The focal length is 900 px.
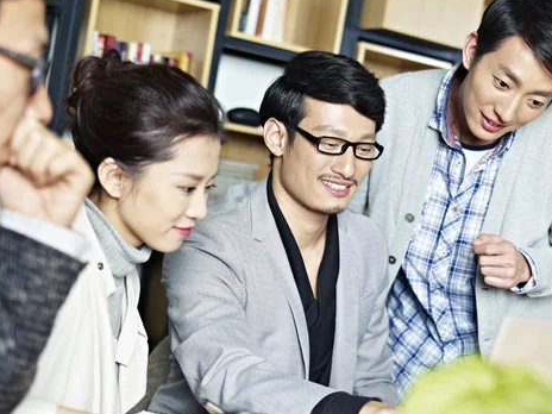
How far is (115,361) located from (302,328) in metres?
0.45

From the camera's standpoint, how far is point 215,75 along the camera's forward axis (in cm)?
379

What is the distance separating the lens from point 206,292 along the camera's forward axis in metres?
1.83

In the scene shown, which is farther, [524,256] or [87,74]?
[524,256]

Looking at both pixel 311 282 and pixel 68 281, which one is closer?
pixel 68 281

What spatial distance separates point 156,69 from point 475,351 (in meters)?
1.18

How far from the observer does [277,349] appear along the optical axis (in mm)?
1947

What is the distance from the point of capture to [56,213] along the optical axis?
109cm

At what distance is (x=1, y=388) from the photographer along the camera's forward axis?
983 millimetres

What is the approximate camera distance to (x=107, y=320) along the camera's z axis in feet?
5.36

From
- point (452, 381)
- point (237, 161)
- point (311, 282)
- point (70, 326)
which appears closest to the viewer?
point (452, 381)

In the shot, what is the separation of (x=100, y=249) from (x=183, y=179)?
219mm

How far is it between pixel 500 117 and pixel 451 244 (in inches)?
14.6

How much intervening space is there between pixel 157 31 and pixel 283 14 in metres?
0.59

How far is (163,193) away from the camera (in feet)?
5.86

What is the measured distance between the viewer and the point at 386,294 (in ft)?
7.41

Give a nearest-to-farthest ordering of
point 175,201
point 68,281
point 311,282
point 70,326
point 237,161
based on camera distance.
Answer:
point 68,281
point 70,326
point 175,201
point 311,282
point 237,161

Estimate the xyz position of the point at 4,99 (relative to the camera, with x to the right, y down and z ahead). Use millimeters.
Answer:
(-308, -122, 1009)

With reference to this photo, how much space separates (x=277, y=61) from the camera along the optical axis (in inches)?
172

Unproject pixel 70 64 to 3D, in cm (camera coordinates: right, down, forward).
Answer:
(-79, -55, 343)

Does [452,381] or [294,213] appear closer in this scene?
[452,381]

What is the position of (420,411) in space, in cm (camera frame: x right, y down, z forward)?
(9, 13, 59)

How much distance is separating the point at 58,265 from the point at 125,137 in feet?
2.68
